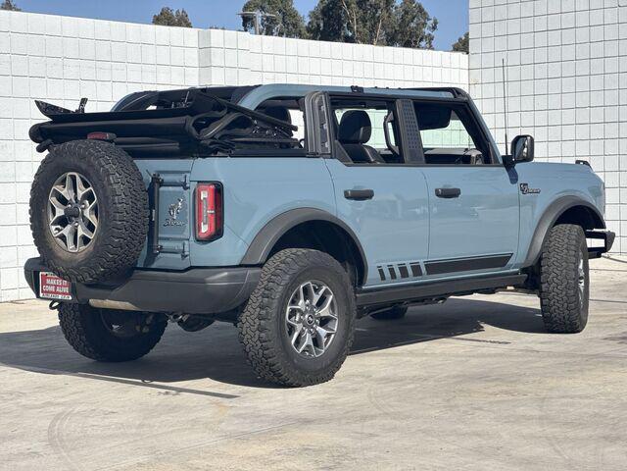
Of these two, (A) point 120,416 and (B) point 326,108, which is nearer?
(A) point 120,416

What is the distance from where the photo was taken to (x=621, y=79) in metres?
16.2

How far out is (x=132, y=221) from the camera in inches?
267

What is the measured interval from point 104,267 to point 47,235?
0.54 meters

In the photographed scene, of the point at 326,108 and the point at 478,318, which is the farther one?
the point at 478,318

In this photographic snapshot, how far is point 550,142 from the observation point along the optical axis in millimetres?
17016

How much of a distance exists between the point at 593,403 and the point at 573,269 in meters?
2.83

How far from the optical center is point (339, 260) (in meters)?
7.78

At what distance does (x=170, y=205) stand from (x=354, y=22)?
4662 centimetres

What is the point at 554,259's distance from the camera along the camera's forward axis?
30.0 ft

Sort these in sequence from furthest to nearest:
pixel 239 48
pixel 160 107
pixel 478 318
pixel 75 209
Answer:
pixel 239 48 > pixel 478 318 > pixel 160 107 > pixel 75 209

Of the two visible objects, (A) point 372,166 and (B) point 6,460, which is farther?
(A) point 372,166

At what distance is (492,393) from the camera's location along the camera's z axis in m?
6.82

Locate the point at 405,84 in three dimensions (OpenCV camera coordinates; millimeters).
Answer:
(1343, -2206, 16812)

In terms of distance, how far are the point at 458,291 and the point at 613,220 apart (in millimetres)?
8446

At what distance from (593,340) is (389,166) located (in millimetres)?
2306

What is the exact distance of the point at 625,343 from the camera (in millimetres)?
8688

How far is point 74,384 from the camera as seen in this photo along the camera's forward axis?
758cm

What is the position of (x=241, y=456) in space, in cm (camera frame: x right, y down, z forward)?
(-34, 105, 543)

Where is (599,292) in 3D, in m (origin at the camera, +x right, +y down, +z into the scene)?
(3.05, 0.61, 12.25)

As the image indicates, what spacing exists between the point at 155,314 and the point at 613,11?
10666 mm

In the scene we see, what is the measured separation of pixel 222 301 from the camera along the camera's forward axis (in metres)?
6.79

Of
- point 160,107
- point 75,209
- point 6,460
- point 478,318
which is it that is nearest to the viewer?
point 6,460
